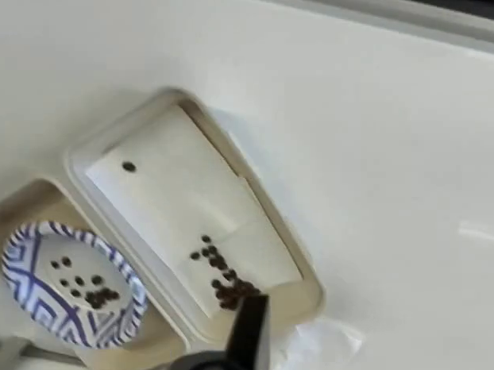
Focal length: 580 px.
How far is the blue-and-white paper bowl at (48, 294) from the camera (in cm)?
53.2
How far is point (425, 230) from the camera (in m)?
0.521
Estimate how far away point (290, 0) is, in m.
0.449
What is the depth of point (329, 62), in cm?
45.9
